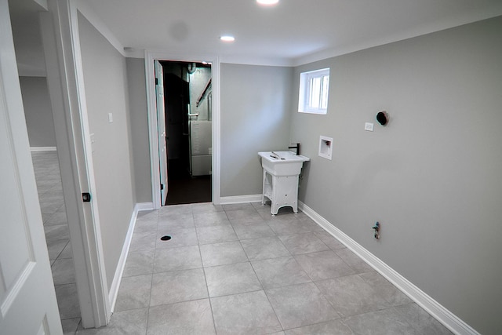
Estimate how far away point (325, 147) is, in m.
3.45
